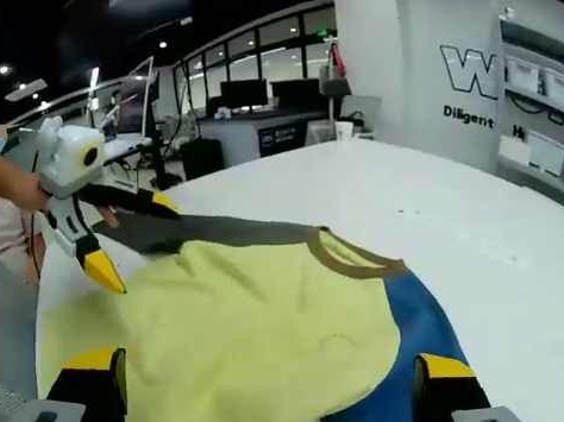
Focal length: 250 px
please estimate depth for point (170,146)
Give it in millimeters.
4217
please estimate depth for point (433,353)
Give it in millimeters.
168
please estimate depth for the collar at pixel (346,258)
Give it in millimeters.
300
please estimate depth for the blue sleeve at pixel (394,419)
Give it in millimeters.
122
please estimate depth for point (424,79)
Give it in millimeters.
1951
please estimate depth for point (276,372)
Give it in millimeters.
175
